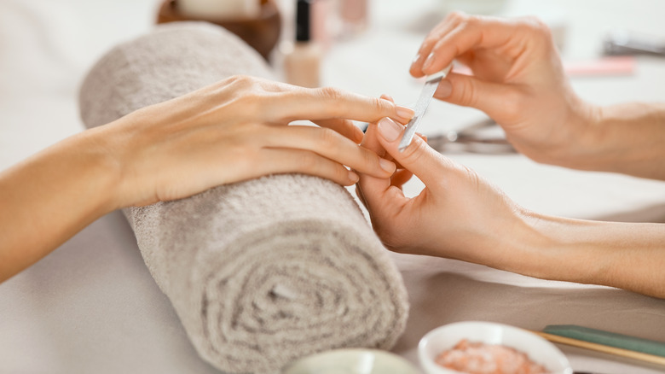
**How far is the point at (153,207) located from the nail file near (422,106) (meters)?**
0.159 m

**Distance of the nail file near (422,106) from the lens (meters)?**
0.576 m

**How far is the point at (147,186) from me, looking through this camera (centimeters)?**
52.2 cm

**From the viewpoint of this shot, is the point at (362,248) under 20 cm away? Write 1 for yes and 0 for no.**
0

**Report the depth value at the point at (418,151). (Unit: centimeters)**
54.0 cm

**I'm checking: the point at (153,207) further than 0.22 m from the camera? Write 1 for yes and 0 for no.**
1

